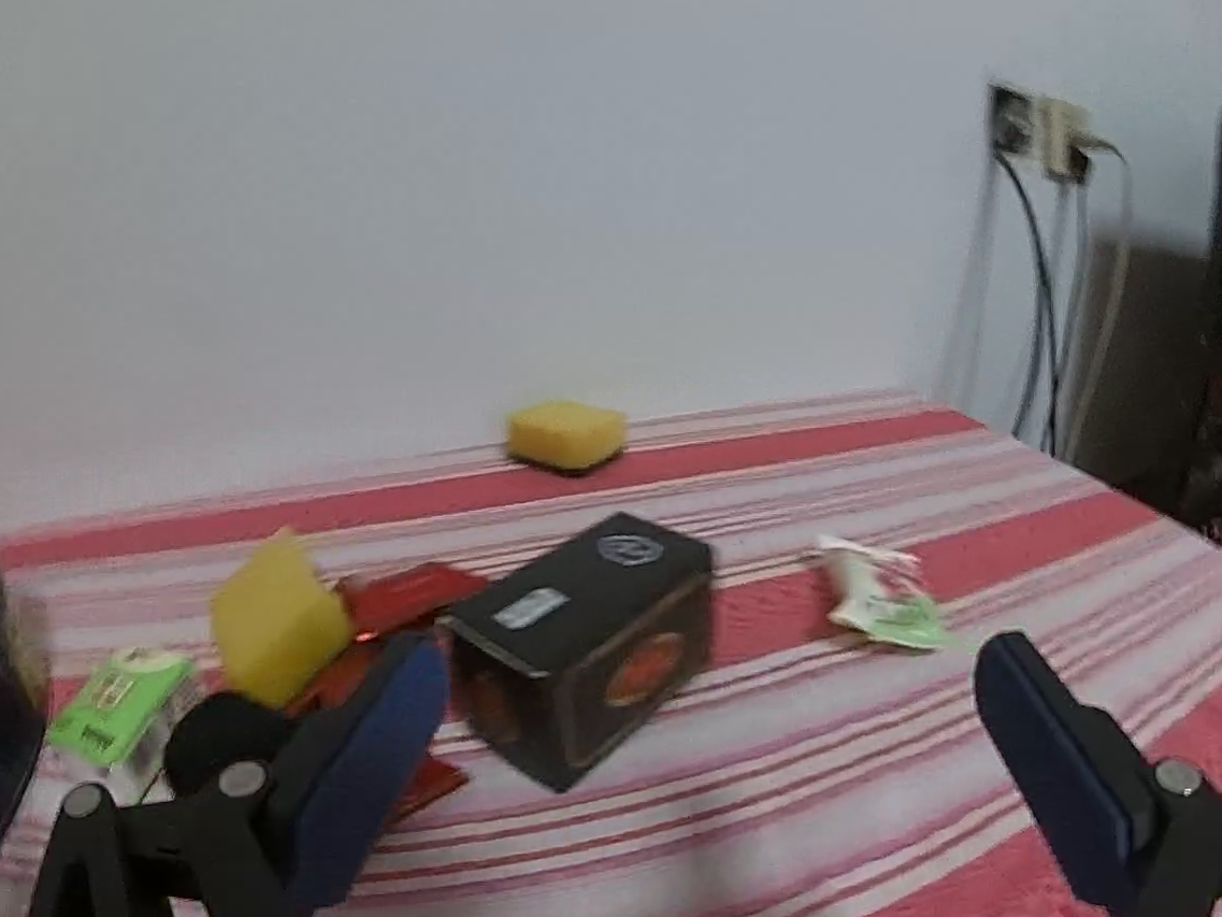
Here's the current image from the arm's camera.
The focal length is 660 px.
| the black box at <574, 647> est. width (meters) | 0.065 |
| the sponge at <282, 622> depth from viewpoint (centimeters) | 19.9 |
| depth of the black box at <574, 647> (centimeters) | 17.8 |
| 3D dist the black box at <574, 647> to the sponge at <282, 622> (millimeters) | 119 |
